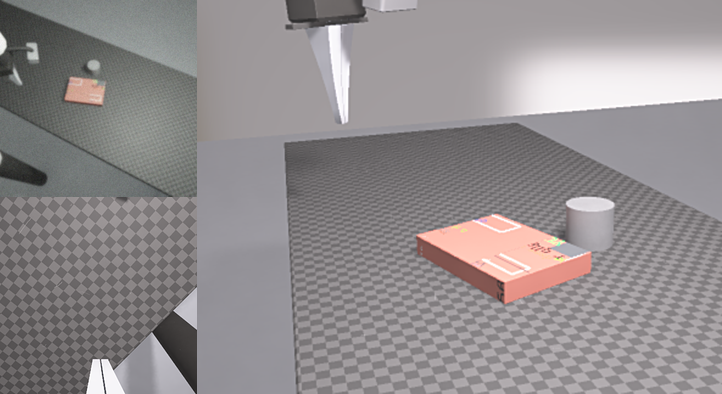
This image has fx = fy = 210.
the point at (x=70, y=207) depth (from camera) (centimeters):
24.2
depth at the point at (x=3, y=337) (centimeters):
27.7
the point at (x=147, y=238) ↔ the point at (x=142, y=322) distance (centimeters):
10.4
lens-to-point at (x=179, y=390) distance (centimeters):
113.0
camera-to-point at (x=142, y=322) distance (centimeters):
28.0
